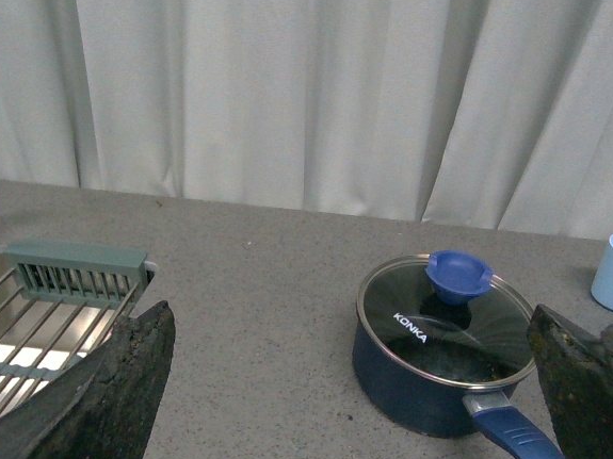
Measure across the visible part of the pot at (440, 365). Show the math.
True size: about 15.5 cm
Edge pixels: (445, 436), (512, 289)
Size in the image = sqrt((512 - 445)^2 + (436 - 289)^2) = 162 px
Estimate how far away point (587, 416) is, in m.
0.08
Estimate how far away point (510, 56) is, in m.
0.55
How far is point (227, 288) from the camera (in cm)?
54.3
